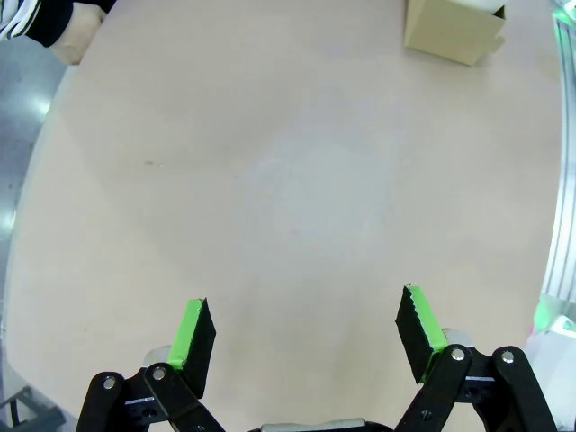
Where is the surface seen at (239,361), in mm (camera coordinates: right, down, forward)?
(-46, 134, 289)

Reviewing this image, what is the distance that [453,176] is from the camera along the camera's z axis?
0.29 m

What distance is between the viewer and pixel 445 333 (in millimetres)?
101

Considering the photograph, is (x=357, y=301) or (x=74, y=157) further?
(x=74, y=157)

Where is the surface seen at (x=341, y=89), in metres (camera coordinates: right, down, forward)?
(0.053, -0.131, 0.305)

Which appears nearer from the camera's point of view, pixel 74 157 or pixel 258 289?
pixel 258 289

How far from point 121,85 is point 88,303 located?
25.2 cm

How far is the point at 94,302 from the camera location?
0.31m

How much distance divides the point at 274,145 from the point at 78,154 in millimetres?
233

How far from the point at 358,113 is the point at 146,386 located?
0.29 meters

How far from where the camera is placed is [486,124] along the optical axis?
11.42 inches

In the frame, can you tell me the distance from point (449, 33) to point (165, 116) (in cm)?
30.5

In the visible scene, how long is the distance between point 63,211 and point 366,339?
0.36m

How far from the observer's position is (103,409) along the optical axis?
78 mm

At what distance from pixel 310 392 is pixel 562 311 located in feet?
1.44

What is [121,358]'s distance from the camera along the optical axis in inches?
11.76

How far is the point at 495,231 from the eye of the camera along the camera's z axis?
0.28 metres

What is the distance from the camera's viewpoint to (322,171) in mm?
299

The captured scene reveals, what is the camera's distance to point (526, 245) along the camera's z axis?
276mm

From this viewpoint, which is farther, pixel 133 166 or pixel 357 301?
pixel 133 166

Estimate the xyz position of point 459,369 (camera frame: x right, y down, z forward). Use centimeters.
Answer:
(5.0, 4.4, 8.0)
